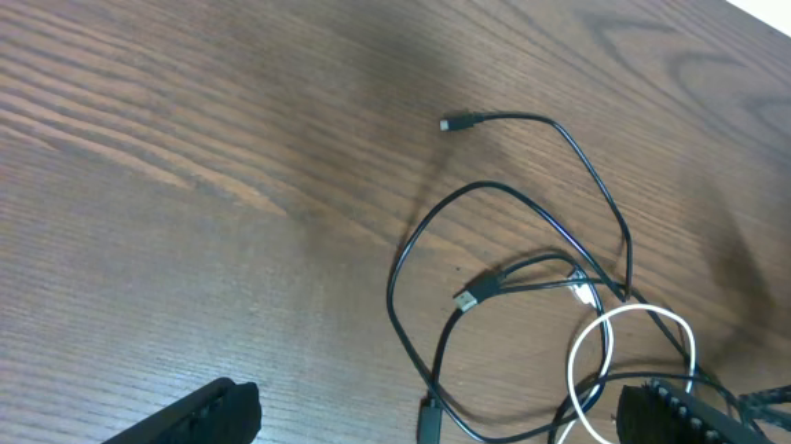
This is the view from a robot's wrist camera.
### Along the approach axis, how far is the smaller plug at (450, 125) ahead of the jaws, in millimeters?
280 mm.

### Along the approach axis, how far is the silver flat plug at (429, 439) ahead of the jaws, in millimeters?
149 mm.

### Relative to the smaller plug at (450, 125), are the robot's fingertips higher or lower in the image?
Lower.

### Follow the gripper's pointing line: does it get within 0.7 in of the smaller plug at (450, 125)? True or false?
True.

